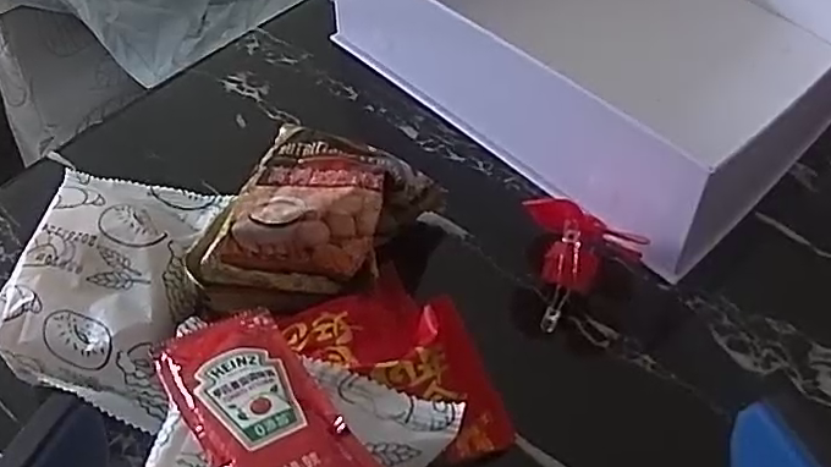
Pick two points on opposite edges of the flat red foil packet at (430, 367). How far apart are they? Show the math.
True size ≈ 7.4 cm
Edges: (332, 298), (512, 426)
Apparent size = √((512 − 332)² + (426 − 298)²) = 221 px
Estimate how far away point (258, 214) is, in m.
0.25
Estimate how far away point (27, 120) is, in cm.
76.8
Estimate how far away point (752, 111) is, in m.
0.35
